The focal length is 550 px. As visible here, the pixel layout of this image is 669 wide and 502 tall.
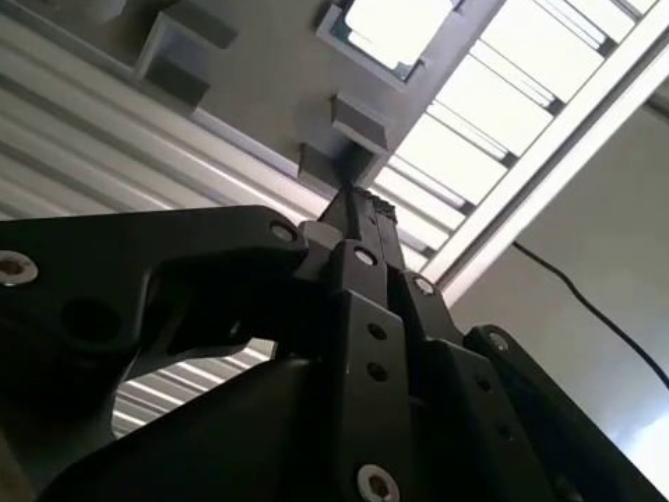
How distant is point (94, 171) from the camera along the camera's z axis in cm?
33.5

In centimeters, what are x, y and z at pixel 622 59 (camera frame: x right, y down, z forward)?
(15.9, -10.6, 29.8)

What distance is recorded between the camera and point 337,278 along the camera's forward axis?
106 mm

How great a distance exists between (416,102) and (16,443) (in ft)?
0.906

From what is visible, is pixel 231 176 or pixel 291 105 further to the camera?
pixel 231 176

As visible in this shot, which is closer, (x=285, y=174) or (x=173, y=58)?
(x=173, y=58)

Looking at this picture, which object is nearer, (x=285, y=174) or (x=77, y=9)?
(x=77, y=9)

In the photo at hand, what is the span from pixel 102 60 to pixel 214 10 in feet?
0.233

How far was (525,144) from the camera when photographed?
32.6cm

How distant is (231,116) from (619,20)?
8.54 inches

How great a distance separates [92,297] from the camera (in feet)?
0.238

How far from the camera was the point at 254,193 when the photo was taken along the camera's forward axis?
344 millimetres

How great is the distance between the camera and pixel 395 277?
0.402 feet

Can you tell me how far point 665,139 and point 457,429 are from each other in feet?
1.713

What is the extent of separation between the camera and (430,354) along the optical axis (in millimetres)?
99

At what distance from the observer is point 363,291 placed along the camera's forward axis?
104 millimetres

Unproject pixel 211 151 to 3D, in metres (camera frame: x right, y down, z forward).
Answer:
(-0.073, -0.059, 0.329)

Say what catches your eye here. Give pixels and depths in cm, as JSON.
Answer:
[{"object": "cpu", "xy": [400, 7], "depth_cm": 26.5}]
